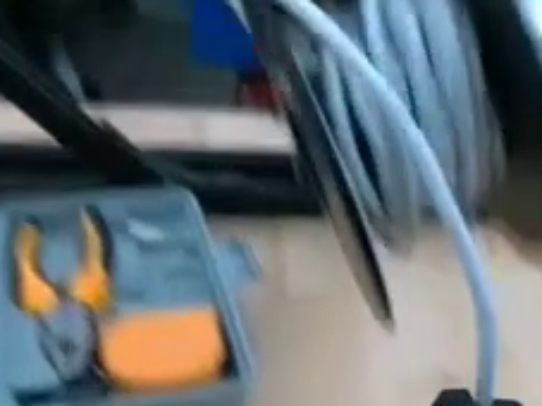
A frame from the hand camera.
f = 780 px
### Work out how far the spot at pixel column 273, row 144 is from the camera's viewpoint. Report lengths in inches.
about 26 inches

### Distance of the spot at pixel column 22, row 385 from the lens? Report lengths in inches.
about 15 inches

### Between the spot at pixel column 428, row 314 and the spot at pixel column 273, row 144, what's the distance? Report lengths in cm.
about 23 centimetres

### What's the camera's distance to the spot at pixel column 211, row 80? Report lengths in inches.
about 101 inches

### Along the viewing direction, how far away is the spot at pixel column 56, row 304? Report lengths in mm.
about 431 millimetres

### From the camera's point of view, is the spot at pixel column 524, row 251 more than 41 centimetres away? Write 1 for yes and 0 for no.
1

